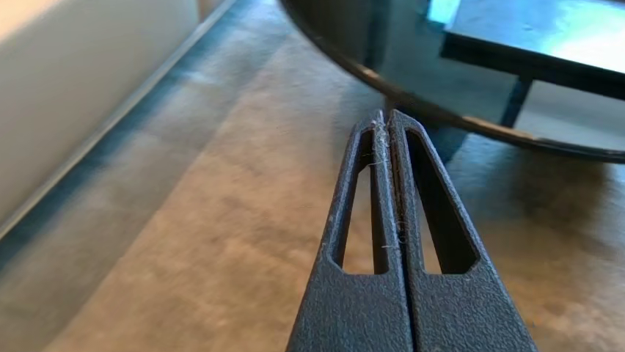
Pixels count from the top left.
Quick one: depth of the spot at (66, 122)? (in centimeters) Around 83.0 centimeters
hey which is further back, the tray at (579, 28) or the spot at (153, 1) The spot at (153, 1)
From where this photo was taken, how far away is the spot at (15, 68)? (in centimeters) Around 69.5 centimeters
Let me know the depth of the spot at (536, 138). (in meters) Around 0.514 meters
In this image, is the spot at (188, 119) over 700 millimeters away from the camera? Yes
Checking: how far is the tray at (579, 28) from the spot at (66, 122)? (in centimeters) Around 82.2 centimeters
